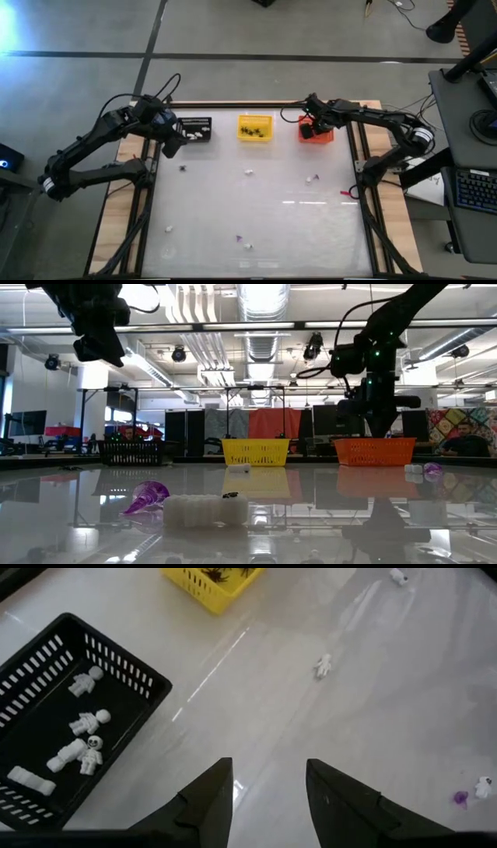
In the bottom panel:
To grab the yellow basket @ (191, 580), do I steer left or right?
left
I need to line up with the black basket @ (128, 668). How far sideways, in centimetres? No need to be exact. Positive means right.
-12
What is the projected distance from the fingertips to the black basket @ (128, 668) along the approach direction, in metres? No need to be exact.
0.17
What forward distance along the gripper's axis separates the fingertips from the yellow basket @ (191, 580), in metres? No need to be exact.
0.26
